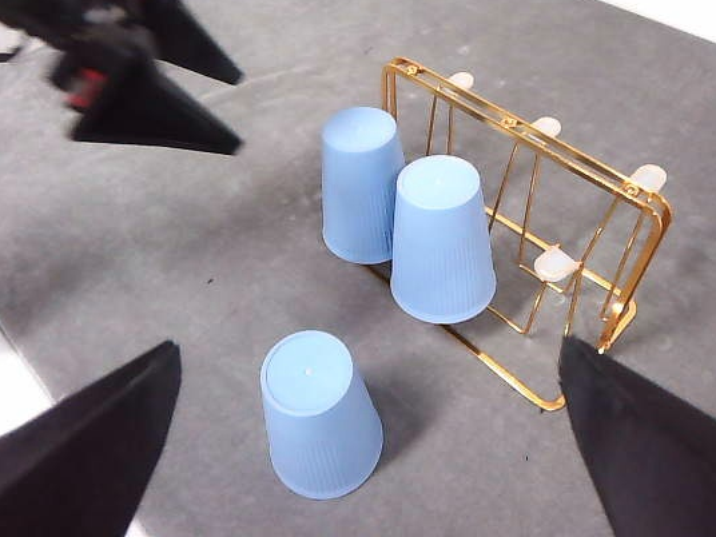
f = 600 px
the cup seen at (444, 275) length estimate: 123 mm.
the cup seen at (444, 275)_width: 67 mm.
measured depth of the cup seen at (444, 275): 421 mm.
